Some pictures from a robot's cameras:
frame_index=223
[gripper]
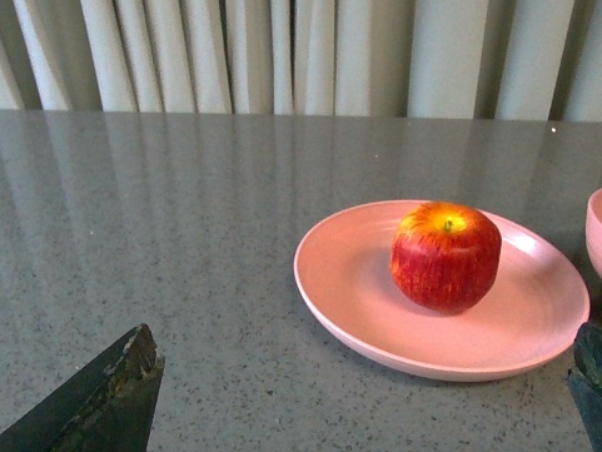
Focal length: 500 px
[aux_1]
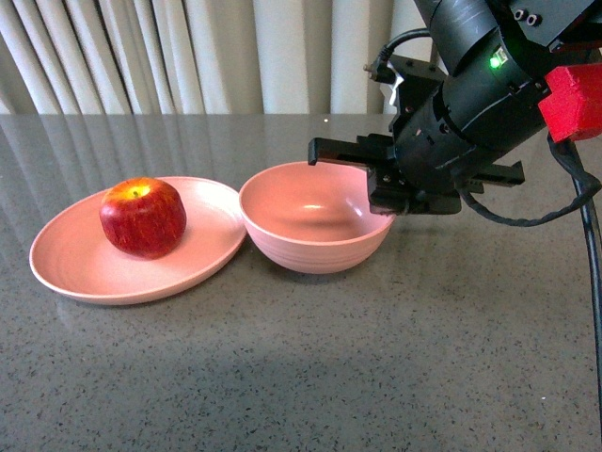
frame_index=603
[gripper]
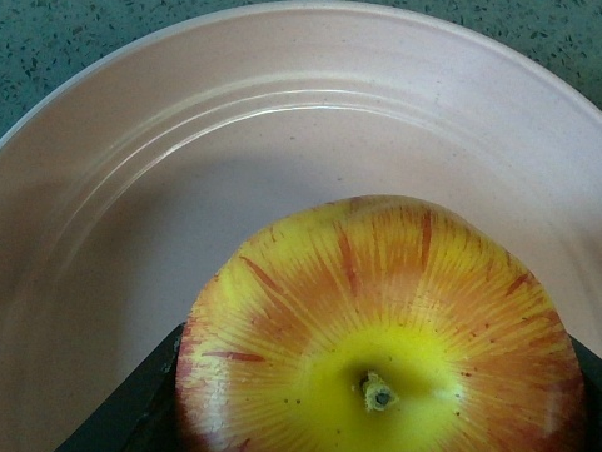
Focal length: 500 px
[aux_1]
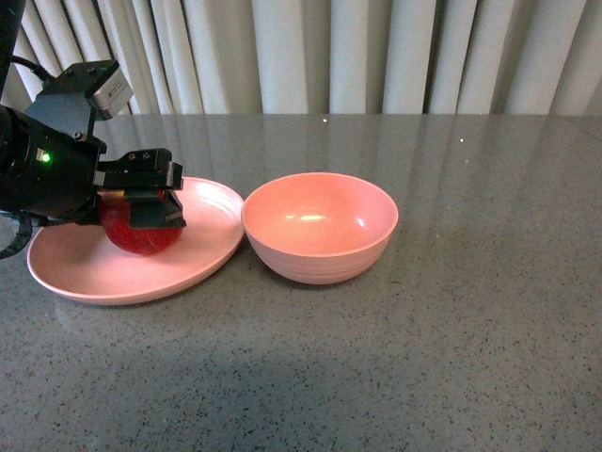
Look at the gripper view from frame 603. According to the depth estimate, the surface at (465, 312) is 7 cm from the camera.
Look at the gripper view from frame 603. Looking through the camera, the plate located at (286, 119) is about 15 cm away.
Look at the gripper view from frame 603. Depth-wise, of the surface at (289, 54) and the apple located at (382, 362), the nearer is the apple located at (382, 362).
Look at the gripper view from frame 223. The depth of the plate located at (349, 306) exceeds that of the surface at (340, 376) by 5 cm.
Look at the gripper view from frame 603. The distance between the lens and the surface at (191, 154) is 14 cm.
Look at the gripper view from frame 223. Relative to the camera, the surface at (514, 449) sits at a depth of 25 cm.
